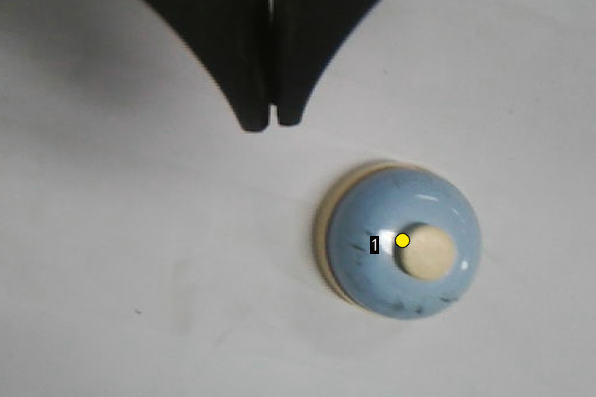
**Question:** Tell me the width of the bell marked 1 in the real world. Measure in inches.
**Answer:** 2.5 in

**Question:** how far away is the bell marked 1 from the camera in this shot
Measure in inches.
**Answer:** 8.3 in

